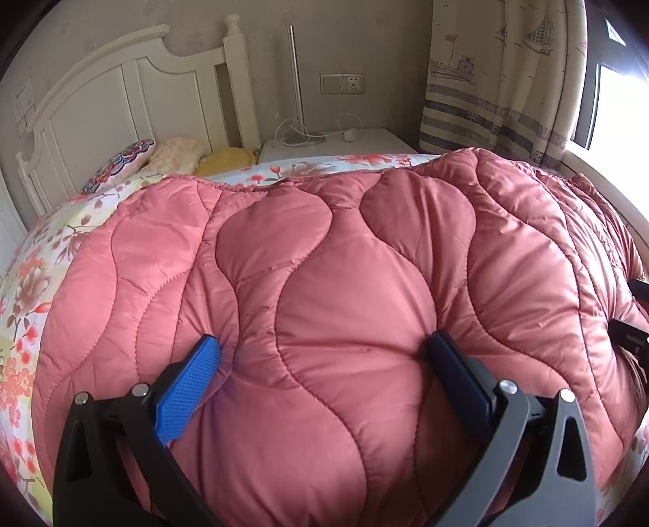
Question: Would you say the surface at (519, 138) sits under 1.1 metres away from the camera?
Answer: Yes

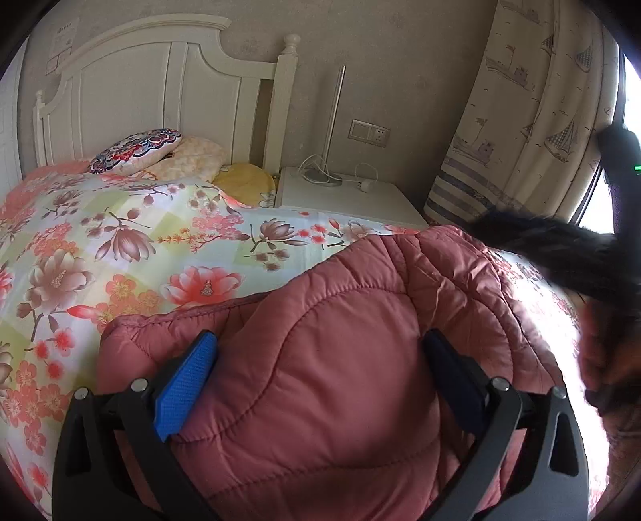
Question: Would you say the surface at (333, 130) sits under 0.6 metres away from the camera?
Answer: No

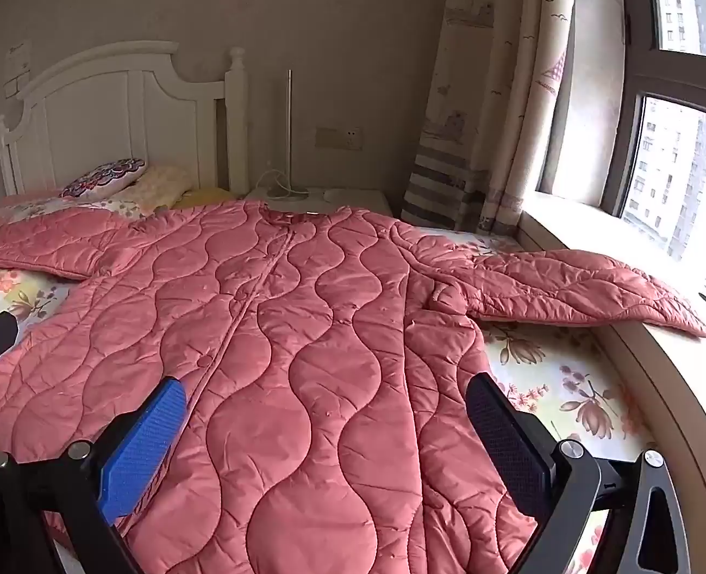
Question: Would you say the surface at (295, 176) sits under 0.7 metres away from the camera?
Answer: No

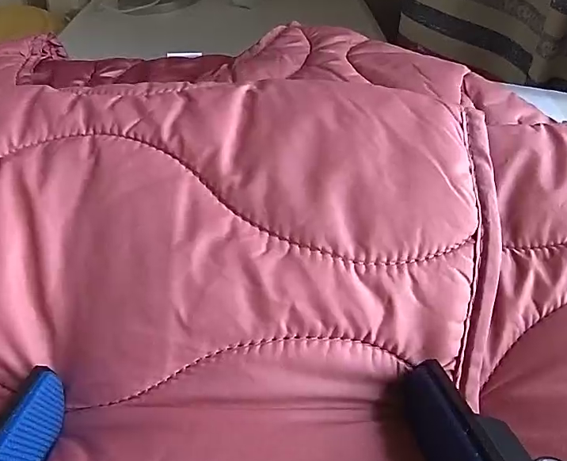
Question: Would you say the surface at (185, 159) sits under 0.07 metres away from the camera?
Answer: No

